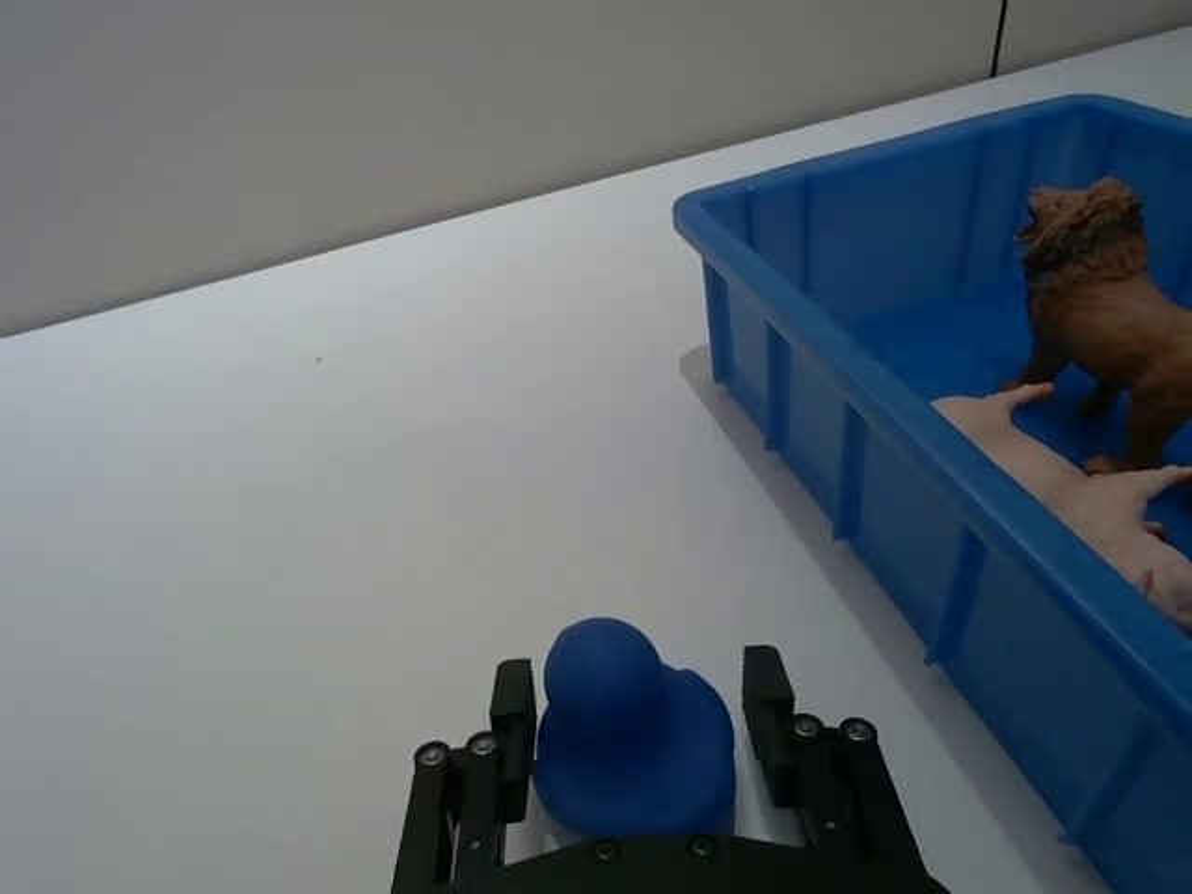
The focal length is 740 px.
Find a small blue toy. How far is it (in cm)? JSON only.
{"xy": [634, 745], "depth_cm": 14.6}
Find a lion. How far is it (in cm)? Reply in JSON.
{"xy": [1101, 282], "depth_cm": 20.4}
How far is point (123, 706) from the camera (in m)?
0.21
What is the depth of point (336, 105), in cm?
39.9
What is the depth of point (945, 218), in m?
0.27
